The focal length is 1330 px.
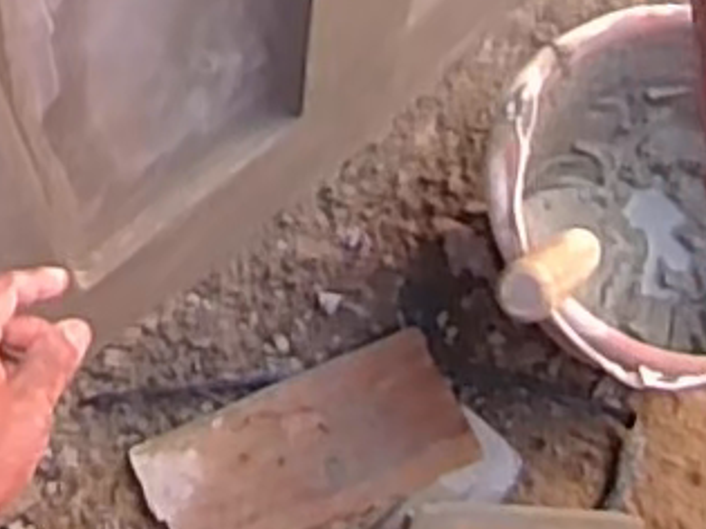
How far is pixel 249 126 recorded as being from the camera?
781 millimetres

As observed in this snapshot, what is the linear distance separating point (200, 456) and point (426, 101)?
0.30 meters

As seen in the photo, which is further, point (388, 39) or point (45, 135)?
point (388, 39)

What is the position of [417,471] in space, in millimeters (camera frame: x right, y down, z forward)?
(40, 132, 869)

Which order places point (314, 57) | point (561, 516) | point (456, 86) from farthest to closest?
point (456, 86) → point (561, 516) → point (314, 57)

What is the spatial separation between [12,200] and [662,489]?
1.651ft

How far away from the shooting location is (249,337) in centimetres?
89.3

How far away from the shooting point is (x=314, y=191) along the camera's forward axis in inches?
36.40

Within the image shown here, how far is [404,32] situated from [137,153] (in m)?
0.21

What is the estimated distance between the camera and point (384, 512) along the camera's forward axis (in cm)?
85.7

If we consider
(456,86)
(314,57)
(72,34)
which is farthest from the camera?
(456,86)

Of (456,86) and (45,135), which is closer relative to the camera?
(45,135)

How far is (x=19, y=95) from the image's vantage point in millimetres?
551

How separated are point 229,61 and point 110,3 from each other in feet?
0.49

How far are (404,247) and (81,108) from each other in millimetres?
372

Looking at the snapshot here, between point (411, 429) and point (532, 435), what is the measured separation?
0.09m

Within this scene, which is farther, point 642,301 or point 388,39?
point 642,301

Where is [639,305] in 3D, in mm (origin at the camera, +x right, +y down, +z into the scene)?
(186, 26, 905)

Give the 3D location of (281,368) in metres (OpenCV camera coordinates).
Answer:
(-0.049, 0.069, 0.893)

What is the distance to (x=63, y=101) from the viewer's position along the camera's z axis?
23.13 inches

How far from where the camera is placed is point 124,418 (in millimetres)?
866

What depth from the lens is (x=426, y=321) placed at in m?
0.92

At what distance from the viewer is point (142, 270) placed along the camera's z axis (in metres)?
0.88
